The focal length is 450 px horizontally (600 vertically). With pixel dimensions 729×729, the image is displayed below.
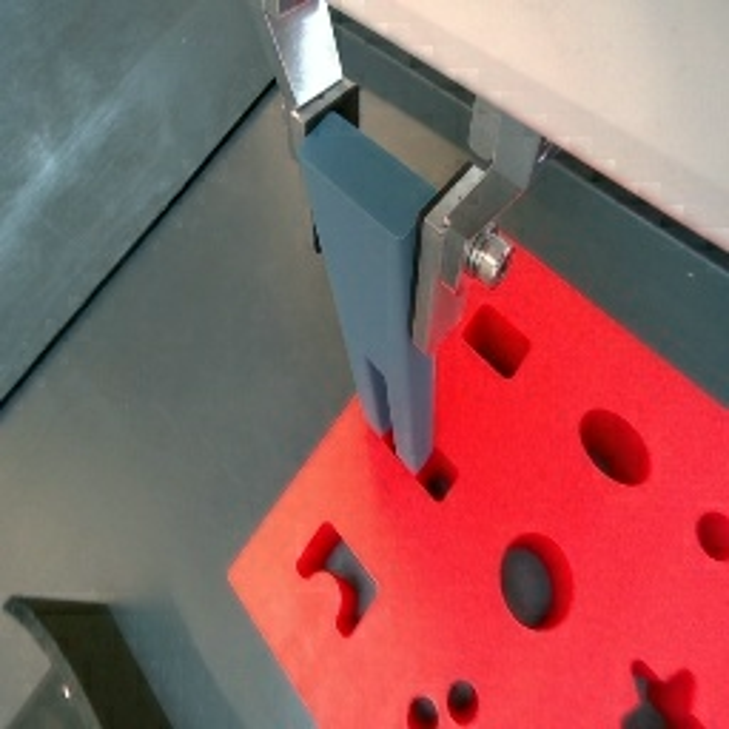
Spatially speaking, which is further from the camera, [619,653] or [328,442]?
[328,442]

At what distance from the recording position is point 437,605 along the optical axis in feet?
0.735

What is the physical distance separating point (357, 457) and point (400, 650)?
7.9 centimetres

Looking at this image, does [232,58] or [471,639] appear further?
[232,58]

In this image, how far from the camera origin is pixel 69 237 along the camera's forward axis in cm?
37.6

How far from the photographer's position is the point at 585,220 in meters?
0.331

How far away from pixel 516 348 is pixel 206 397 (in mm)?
225

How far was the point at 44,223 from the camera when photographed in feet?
1.209

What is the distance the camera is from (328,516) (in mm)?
247

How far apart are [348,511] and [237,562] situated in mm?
66

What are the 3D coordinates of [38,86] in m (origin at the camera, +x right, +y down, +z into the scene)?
(-0.261, -0.171, 0.361)

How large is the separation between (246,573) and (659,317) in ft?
0.964

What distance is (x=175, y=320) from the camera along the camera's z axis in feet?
1.200

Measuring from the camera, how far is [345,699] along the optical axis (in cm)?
21.7

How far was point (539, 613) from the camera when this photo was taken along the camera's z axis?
0.252 metres

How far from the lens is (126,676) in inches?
10.63

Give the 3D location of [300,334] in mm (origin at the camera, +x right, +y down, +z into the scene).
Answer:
(-43, -17, 342)

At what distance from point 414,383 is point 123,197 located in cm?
33.8

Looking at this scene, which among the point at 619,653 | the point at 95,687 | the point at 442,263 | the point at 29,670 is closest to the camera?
the point at 442,263

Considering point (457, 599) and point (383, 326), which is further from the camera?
point (457, 599)

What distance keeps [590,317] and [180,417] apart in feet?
0.939

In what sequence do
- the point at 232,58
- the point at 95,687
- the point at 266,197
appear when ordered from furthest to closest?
the point at 232,58 > the point at 266,197 > the point at 95,687

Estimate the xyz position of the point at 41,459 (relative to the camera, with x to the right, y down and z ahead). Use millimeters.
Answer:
(-248, 57, 346)
